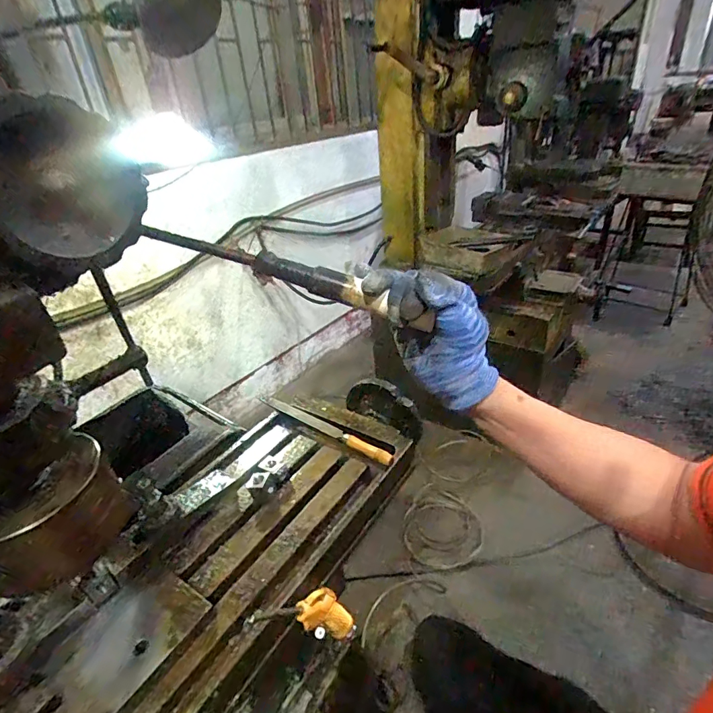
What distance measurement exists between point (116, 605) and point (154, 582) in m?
0.04

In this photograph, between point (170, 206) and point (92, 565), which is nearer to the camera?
point (92, 565)

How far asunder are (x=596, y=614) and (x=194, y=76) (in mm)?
2165

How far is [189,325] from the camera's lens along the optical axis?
1776 mm

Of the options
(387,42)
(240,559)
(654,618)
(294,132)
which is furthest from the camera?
(294,132)

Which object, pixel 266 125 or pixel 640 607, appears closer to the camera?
pixel 640 607

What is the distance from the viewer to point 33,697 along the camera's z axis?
413mm

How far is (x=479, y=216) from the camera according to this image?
157.2 cm

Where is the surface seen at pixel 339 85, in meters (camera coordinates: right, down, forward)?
(-0.084, -1.319, 2.121)

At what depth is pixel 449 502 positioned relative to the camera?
61.18 inches

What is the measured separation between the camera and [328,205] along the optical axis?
2.31 metres

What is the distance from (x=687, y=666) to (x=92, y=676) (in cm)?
142.2

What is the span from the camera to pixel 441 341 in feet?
1.09

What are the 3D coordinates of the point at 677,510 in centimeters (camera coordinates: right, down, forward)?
(24.7, 11.9, 33.5)

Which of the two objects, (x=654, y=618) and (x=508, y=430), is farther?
(x=654, y=618)

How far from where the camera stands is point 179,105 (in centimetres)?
159.6

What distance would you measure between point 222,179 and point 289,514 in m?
1.74

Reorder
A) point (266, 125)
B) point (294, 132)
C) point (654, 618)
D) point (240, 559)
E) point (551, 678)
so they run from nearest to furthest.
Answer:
point (240, 559) → point (551, 678) → point (654, 618) → point (266, 125) → point (294, 132)

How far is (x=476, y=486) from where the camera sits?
1.59 meters

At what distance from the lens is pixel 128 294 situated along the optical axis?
1.56 metres

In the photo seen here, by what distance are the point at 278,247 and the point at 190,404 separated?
143.5cm

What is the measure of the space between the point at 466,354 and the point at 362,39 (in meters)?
2.13

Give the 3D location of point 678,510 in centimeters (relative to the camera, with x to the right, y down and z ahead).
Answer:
(24.7, 11.8, 33.4)
